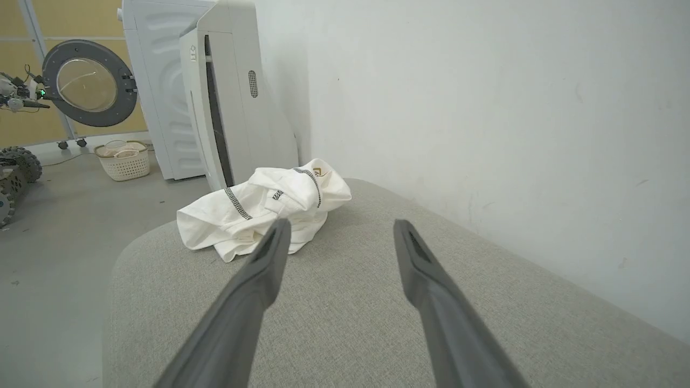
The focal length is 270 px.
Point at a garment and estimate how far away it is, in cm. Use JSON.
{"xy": [226, 220], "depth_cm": 37.9}
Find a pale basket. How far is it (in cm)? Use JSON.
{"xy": [123, 157], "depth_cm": 156.4}
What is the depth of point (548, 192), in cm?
47.0
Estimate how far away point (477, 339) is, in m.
0.06
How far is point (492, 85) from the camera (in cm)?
50.1
